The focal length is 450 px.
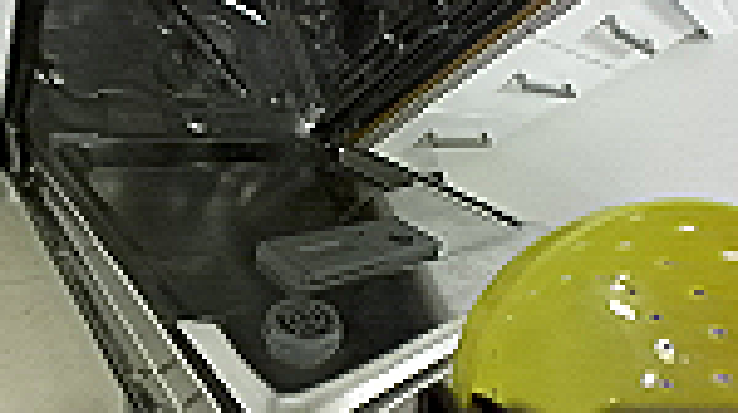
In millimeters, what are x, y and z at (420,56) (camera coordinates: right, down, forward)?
(96, -280, 835)

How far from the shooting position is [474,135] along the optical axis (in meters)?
1.128

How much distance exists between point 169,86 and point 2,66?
340 mm

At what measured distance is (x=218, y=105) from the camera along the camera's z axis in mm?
898

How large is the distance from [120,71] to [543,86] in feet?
2.658

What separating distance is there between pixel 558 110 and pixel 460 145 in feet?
0.882

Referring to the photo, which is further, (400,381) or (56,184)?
(56,184)

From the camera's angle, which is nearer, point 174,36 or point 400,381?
point 400,381

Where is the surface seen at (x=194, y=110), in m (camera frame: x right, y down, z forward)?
(-0.335, -0.184, 0.859)

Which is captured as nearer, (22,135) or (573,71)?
(22,135)

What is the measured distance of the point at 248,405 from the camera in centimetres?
29.1

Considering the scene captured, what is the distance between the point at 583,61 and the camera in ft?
2.926

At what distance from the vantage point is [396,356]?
33.8 cm

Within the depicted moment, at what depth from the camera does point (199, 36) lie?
2.962 ft

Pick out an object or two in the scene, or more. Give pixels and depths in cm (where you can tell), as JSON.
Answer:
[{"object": "dark detergent box", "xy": [341, 253], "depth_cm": 47.0}, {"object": "yellow bowl", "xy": [646, 326]}]

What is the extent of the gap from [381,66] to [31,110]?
1.929ft

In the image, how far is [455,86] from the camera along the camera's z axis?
0.828 meters

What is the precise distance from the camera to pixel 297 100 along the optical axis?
3.319 feet
